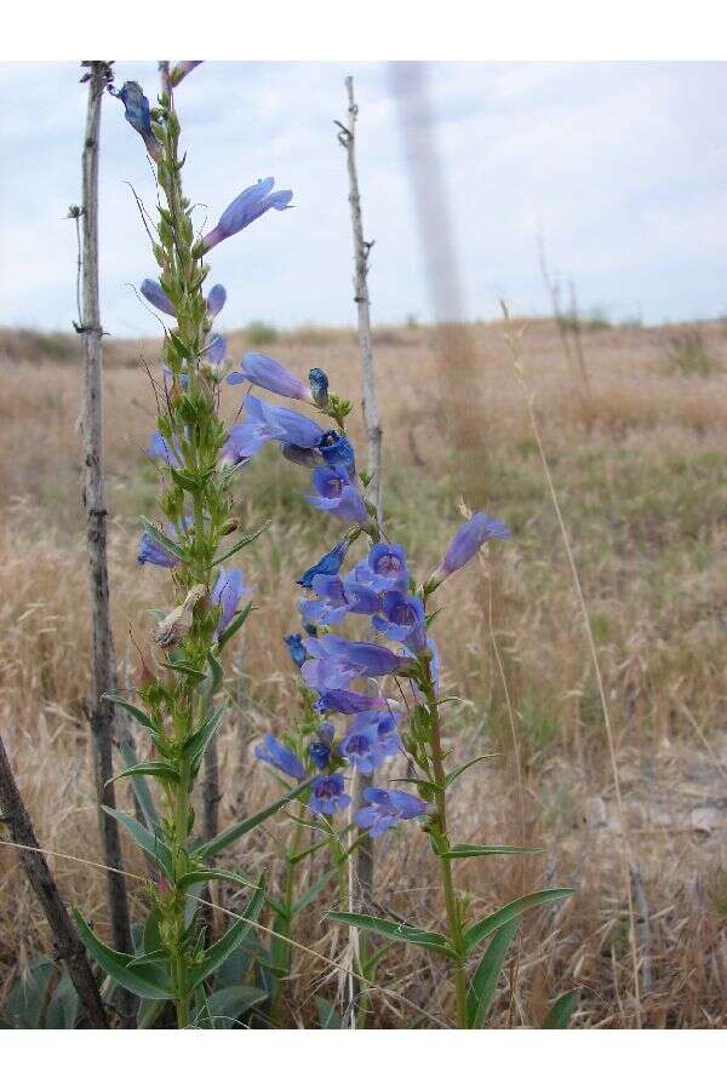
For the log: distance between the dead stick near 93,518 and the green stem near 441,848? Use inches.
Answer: 7 in
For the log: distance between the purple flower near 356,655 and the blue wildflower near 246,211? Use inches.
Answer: 5 in
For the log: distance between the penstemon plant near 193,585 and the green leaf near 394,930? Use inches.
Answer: 4 in
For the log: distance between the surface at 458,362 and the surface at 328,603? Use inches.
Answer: 3 in
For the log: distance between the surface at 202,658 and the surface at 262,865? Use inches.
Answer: 8 in
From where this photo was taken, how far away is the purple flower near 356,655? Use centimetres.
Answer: 45 cm
